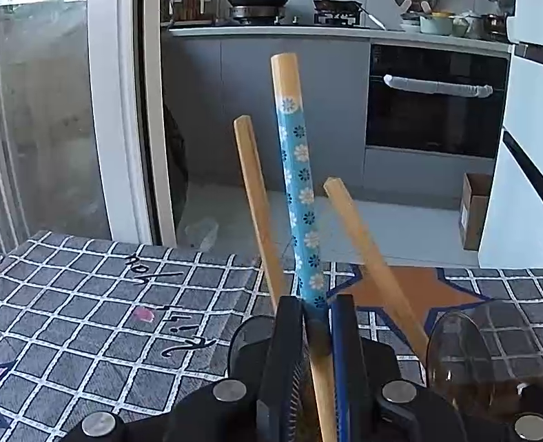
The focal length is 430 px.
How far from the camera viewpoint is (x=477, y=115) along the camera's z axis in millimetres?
1625

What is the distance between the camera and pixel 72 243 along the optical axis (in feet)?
1.707

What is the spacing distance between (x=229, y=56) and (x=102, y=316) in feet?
5.479

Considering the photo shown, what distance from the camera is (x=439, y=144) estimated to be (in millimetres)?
1730

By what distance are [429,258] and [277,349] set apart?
5.013 feet

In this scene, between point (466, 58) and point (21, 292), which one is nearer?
point (21, 292)

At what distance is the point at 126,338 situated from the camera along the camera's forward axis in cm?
36.2

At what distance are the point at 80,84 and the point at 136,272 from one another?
255 millimetres

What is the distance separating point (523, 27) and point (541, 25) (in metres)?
0.175

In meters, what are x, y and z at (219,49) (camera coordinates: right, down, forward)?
(-0.252, -0.780, 1.834)

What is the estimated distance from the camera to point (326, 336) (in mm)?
117

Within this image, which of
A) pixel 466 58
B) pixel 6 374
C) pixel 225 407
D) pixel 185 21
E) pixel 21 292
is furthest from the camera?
pixel 185 21

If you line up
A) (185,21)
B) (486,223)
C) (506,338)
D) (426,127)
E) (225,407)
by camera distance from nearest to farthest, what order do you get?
(225,407)
(506,338)
(486,223)
(426,127)
(185,21)

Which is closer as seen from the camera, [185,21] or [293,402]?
[293,402]

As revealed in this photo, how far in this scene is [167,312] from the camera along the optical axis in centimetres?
40.1

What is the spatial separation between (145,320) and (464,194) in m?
1.498

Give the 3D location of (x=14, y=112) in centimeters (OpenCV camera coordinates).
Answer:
(-42.7, -16.9, 58.9)

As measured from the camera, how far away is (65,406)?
0.936 ft

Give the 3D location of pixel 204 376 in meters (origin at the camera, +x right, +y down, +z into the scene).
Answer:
(-0.055, 0.124, 0.322)

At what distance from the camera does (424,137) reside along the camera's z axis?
1.737 meters

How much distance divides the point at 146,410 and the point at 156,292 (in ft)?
0.525

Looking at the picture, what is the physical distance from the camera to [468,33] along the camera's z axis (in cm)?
169.7

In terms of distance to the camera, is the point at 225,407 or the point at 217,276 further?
the point at 217,276
